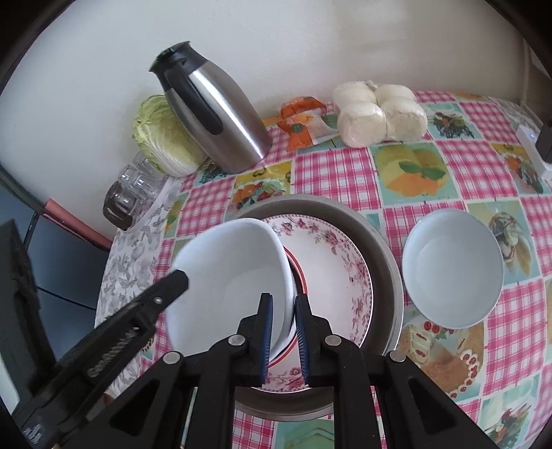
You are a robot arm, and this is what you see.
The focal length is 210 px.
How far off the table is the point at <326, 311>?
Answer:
Its height is 25 mm.
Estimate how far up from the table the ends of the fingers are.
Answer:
The drop is 113 mm.
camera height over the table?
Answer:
It's 235 mm up.
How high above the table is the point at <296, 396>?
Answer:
It's 48 mm up.
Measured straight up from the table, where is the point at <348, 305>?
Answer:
It's 31 mm up.
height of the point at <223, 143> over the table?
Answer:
It's 68 mm up.
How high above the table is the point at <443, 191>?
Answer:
It's 0 mm up.
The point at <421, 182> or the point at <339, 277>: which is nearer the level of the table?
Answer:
The point at <421, 182> is lower.
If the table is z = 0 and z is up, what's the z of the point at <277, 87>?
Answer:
It's 55 mm up.
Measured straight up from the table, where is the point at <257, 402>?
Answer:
Its height is 52 mm.
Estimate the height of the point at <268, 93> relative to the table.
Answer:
It's 47 mm up.
